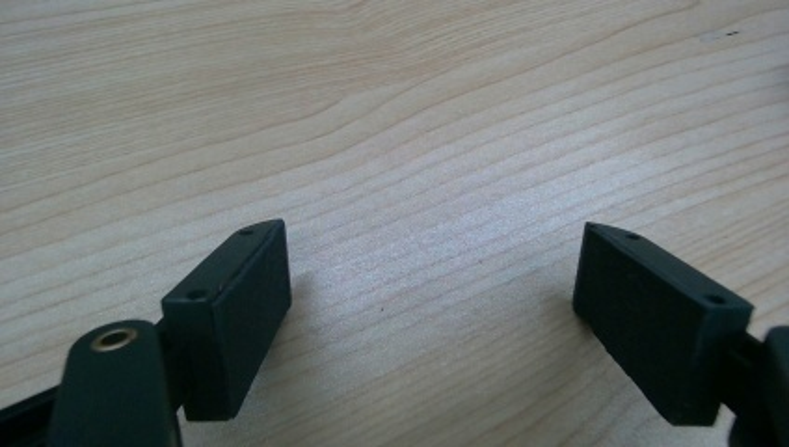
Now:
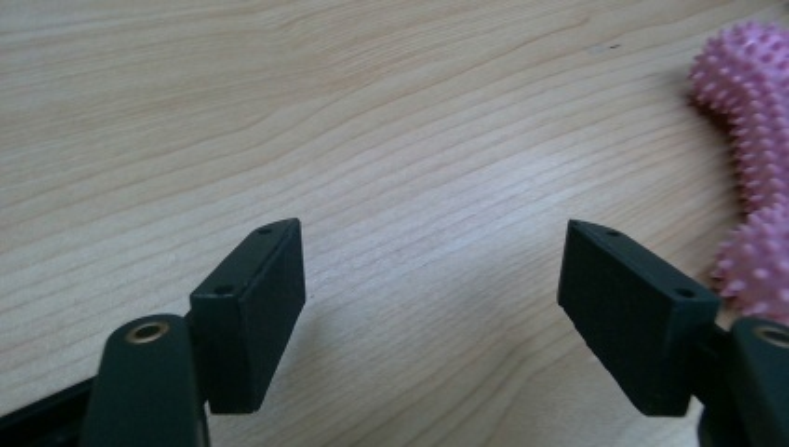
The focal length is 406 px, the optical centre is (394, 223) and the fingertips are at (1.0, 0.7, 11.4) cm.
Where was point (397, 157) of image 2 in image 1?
[477, 154]
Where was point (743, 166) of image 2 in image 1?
out of view
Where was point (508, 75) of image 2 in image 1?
[606, 64]
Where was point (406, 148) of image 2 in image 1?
[488, 144]
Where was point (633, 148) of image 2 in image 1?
[760, 154]
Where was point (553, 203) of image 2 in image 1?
[662, 216]
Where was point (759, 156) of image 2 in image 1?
out of view
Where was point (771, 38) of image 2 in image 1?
out of view
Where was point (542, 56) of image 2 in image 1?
[645, 44]
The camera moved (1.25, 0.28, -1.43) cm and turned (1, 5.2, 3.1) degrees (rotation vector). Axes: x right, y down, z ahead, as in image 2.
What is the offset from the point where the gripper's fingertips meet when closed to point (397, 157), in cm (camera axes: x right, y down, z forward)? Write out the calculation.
In image 1: (477, 154)
Lens distortion: small
With the camera's turn undone = (477, 154) rotated by (-1, -5.2, -3.1) degrees = (435, 159)
Shift in x = 435 − 397 = 38 px
Pixels from centre = 435 − 394 = 41 px
Depth = (focal length × move right − pixels from centre × move ahead) / shift = (406 × 1.25 − 41 × (-1.43)) / 38 = (507.5 − (-58.63)) / 38 = 566.13 / 38 = 14.9 cm
Right of the camera = (x − centre x) × depth / focal length = (397 − 394) × 14.9 / 406 = 0.1 cm
Down from the camera = (y − centre y) × depth / focal length = (157 − 223) × 14.9 / 406 = -2.4 cm
Offset = (right, down, depth) − fingertips = (0.1, -2.4, 14.9) − (1.0, 0.7, 11.4) = (-0.9, -3.1, 3.5) cm
Between the fingers? no
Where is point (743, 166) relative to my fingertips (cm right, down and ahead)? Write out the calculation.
In image 1: out of view, so can't triangulate
Estimated depth ≈ 14.2 cm
Right of the camera ≈ 12.4 cm
Down from the camera ≈ -2.0 cm
Offset = (right, down, depth) − fingertips = (12.4, -2.0, 14.2) − (1.0, 0.7, 11.4) = (11.4, -2.7, 2.8) cm
Between the fingers? no
